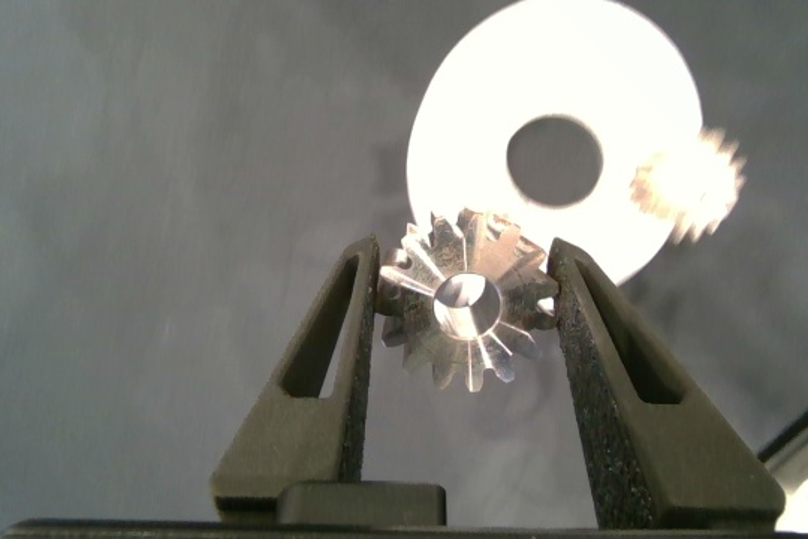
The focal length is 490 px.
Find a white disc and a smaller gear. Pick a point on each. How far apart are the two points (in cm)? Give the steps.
White disc: at (569, 59), depth ≈ 22.0 cm
Smaller gear: at (689, 180), depth ≈ 21.2 cm
Difference in the image plane ≈ 7.6 cm
Depth difference = 22.0 - 21.2 = 0.8 cm
Straight-line distance = √(difference in the image plane² + depth difference²) = √(7.6² + 0.8²) = 7.6 cm
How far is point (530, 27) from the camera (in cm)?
21.4
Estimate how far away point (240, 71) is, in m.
0.23
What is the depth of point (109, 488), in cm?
27.6
